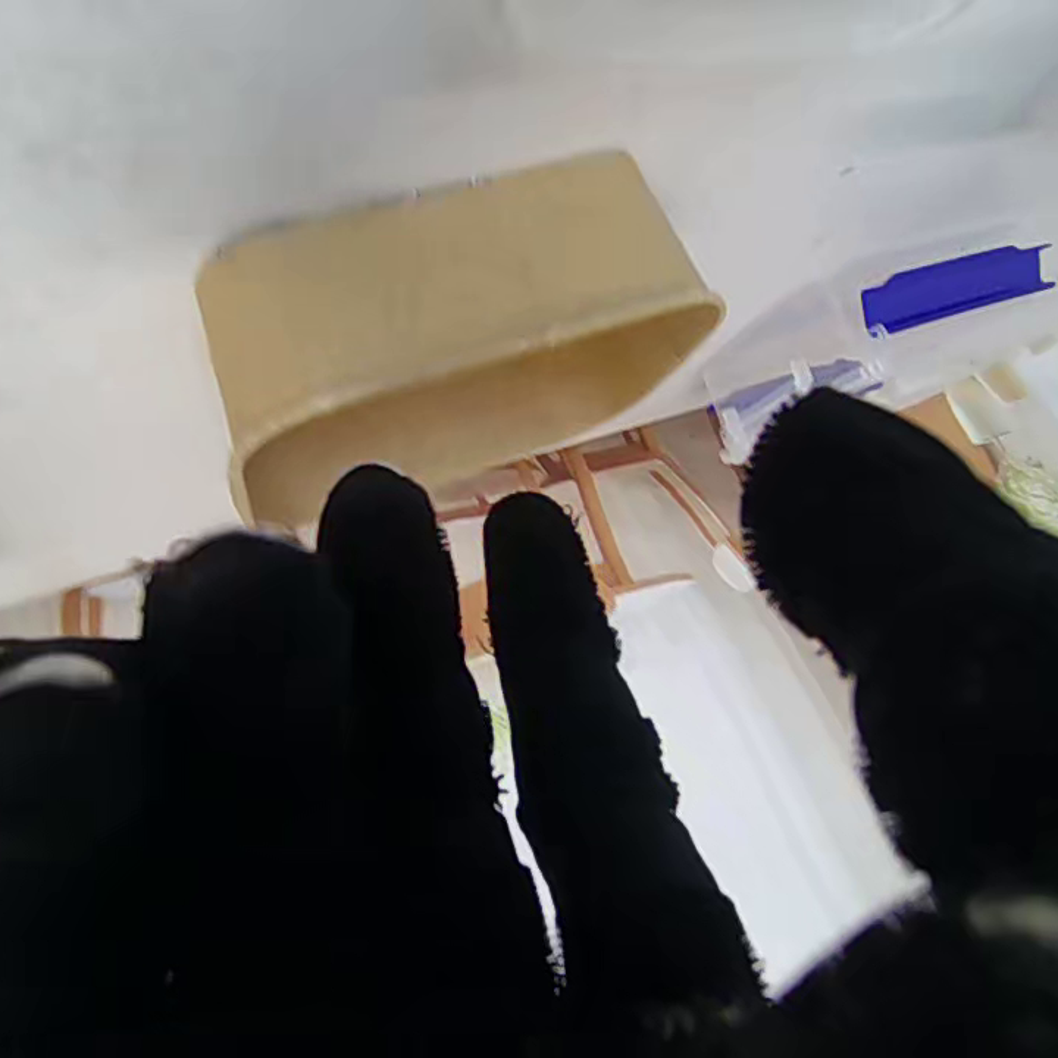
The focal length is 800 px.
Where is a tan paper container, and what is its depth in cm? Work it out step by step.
Position in the image: (443, 325)
Endpoints: (222, 395), (689, 262)
Size in the image = √((689 - 222)² + (395 - 262)²) = 486 px
Actual size ≈ 14.3 cm
Distance = focal length · actual size / size in the image = 800 · 14.3 / 486 = 23.5 cm
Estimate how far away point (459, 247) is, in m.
0.228
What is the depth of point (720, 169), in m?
0.288
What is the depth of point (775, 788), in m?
0.623
